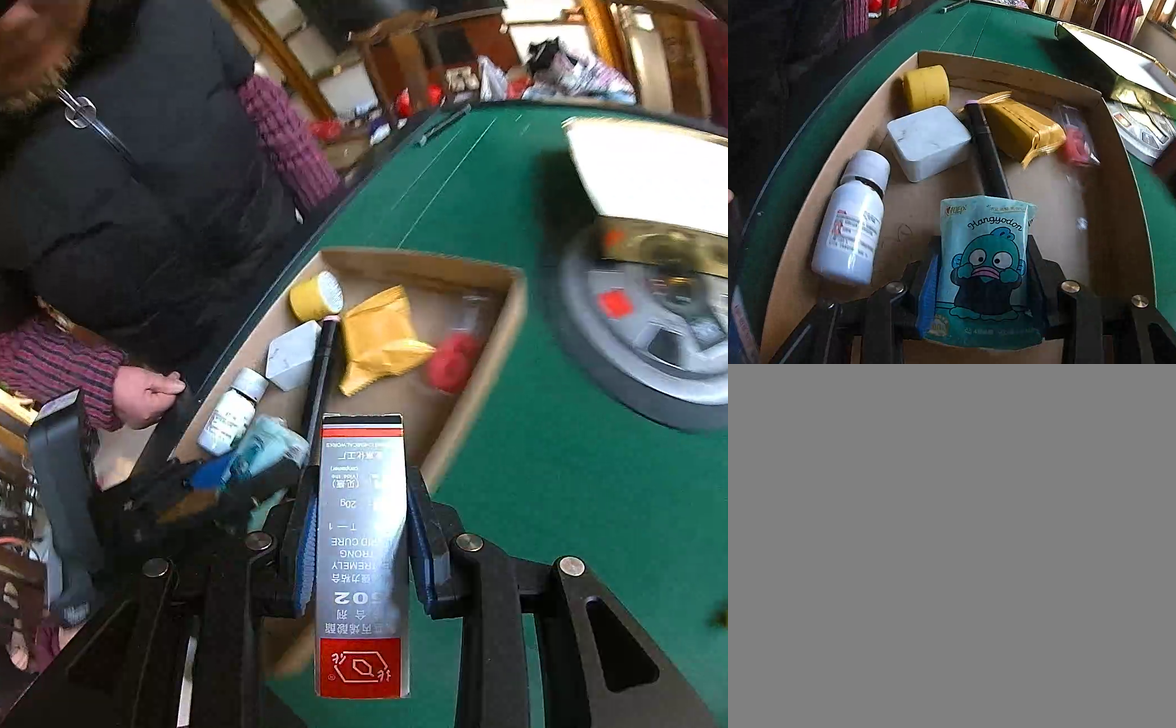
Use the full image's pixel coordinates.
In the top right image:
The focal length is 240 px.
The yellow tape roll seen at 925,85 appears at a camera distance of 17.7 cm.
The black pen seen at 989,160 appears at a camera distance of 14.9 cm.
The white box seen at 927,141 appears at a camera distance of 15.5 cm.
